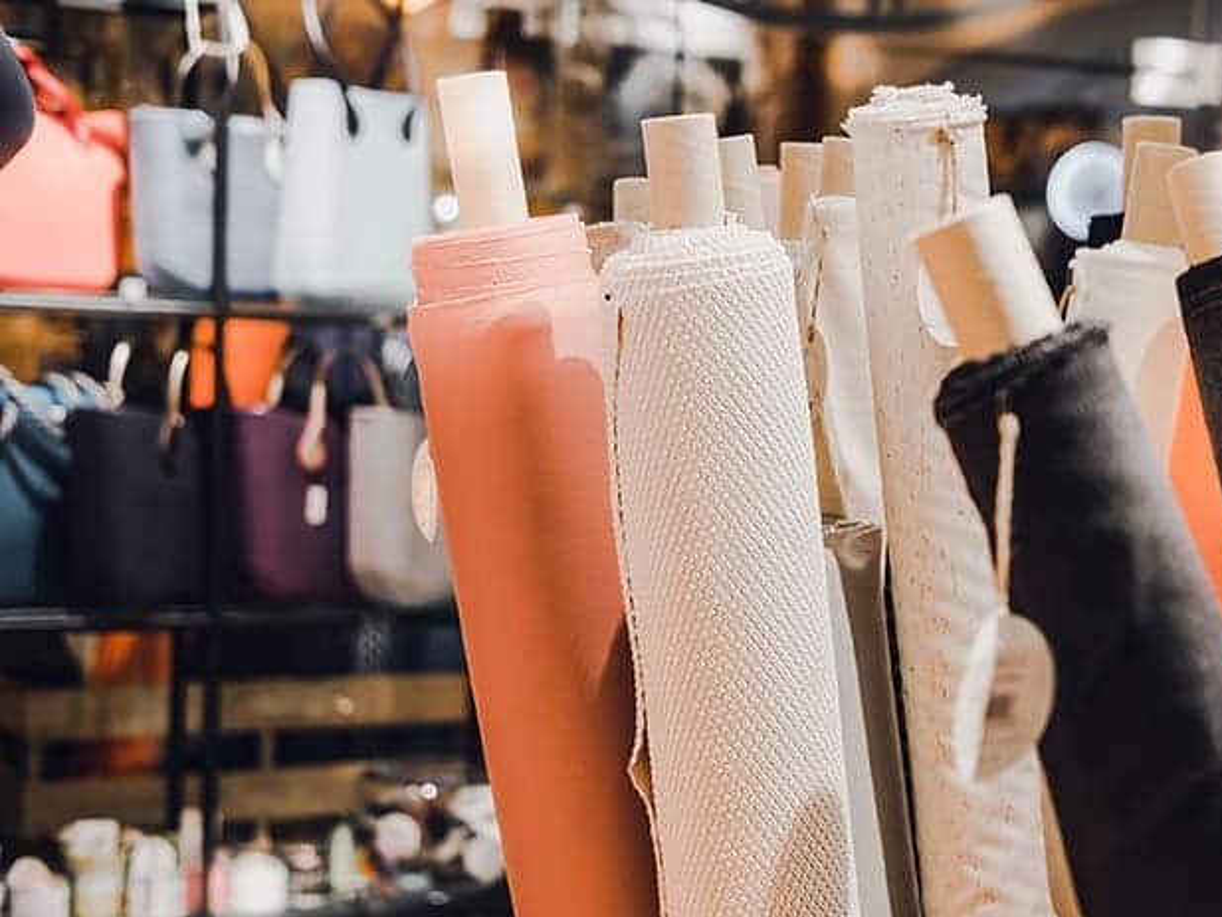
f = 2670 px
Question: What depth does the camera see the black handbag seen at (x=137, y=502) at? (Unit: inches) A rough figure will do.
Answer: 165 in

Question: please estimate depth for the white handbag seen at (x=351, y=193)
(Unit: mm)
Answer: 4286 mm

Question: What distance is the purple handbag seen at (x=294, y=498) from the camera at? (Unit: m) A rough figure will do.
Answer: 4.33 m

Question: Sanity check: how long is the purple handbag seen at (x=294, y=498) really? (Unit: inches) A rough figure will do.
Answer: 16 in

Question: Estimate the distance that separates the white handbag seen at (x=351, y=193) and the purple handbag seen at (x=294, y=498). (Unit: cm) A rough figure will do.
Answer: 50 cm

